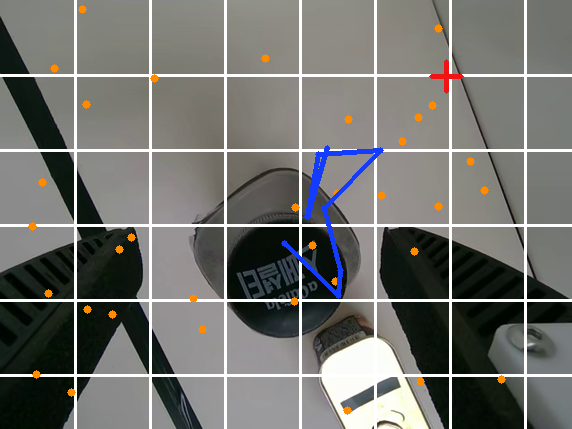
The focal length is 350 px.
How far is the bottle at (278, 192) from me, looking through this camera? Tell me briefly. 0.130 meters.
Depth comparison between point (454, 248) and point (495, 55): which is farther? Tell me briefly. Point (495, 55) lies farther out.
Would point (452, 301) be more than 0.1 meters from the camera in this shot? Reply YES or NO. NO
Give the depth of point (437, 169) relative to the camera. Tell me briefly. Looks like 0.279 meters.
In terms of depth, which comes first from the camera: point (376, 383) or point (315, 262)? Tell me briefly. The closer one is point (315, 262).
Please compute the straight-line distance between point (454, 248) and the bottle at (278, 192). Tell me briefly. Around 0.062 meters, point to point.
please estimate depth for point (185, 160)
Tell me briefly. 0.265 meters, roughly.
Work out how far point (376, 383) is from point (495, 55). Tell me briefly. Approximately 0.241 meters.
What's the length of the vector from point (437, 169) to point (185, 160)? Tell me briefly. About 0.197 meters.
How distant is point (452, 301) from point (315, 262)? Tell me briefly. Roughly 0.044 meters in a straight line.
